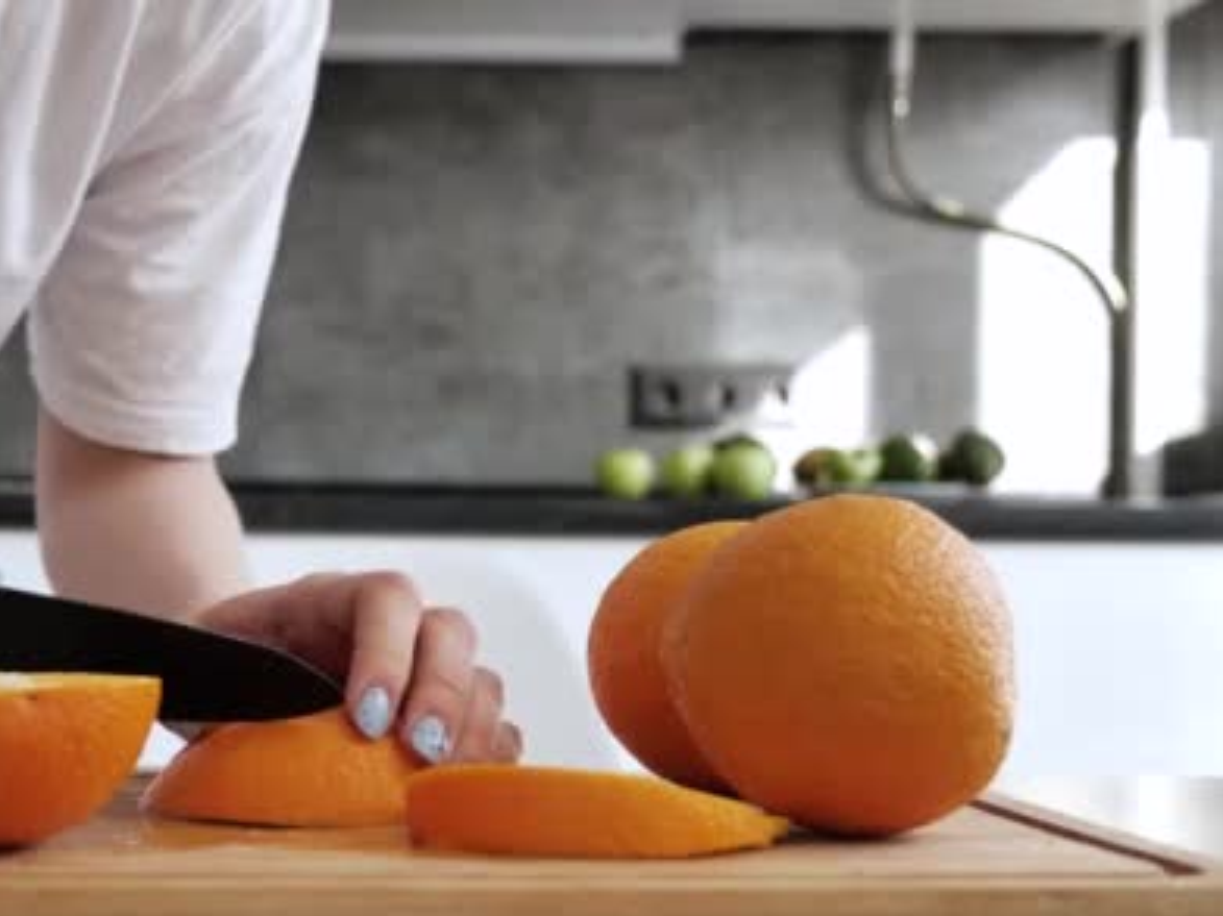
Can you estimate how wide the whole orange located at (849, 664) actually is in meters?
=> 0.085
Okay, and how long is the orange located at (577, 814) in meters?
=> 0.089
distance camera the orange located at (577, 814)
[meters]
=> 0.766
